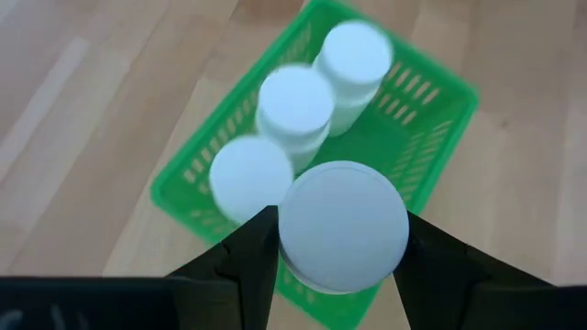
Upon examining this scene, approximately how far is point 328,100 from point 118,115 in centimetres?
15.1

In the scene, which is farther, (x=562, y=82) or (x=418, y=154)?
(x=562, y=82)

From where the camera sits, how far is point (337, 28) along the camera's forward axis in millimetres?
155

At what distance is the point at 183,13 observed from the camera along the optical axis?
231 millimetres

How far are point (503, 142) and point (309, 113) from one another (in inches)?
7.22

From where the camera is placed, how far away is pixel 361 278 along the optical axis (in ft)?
0.24

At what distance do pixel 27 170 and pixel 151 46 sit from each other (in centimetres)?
11.7

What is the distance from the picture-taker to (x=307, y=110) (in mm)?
136

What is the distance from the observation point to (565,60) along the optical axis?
261 millimetres

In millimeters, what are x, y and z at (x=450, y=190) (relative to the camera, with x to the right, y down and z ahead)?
(112, 16, 215)

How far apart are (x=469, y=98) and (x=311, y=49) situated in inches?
3.95

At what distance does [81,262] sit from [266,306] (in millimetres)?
150

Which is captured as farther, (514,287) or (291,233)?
(291,233)

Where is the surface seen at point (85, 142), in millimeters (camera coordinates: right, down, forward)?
(-140, -17, 195)

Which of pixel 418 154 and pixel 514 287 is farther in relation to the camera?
pixel 418 154

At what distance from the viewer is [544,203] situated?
0.723ft

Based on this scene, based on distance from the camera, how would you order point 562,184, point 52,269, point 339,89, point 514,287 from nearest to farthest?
point 514,287 < point 339,89 < point 52,269 < point 562,184

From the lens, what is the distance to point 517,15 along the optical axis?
27.0cm

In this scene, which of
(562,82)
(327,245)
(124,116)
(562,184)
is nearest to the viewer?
(327,245)

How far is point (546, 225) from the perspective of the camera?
0.22 m

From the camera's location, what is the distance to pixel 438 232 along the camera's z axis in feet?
0.26

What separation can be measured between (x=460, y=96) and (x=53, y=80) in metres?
0.27

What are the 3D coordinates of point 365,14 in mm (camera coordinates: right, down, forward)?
(59, -131, 250)
